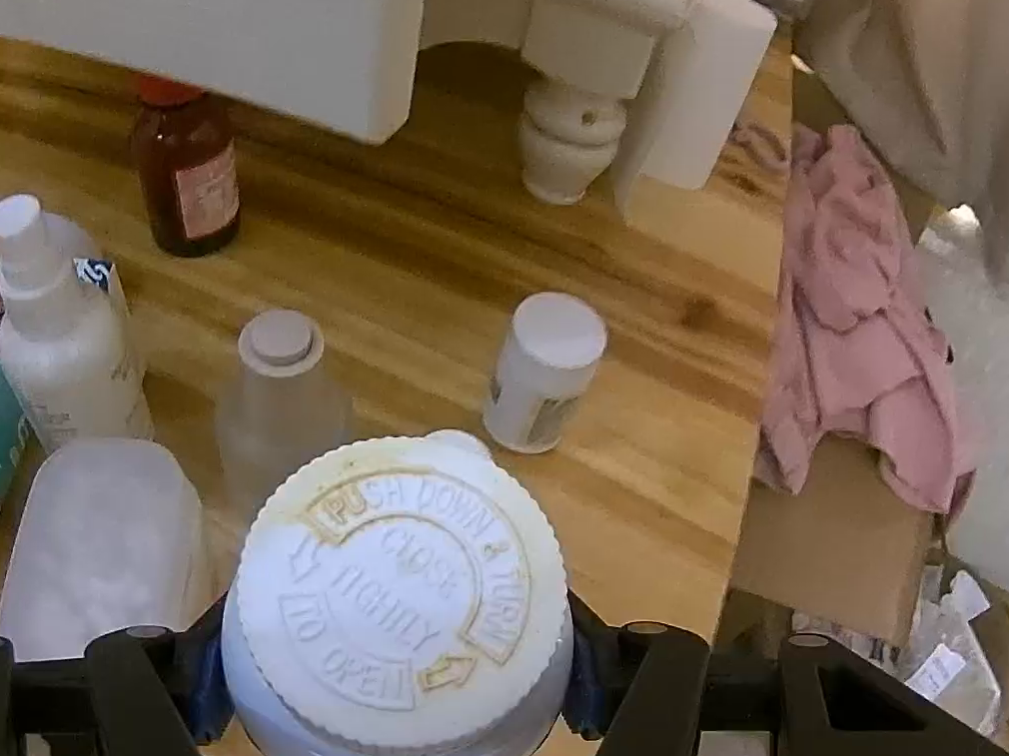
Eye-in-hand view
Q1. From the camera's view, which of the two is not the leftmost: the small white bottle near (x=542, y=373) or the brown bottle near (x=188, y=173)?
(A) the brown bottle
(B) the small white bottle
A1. (B)

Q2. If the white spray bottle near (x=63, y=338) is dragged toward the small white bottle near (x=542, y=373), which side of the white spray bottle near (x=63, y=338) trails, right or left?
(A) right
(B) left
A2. (B)

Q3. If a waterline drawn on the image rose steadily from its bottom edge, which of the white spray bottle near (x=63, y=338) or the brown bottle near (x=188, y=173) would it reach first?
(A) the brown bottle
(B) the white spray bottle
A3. (B)

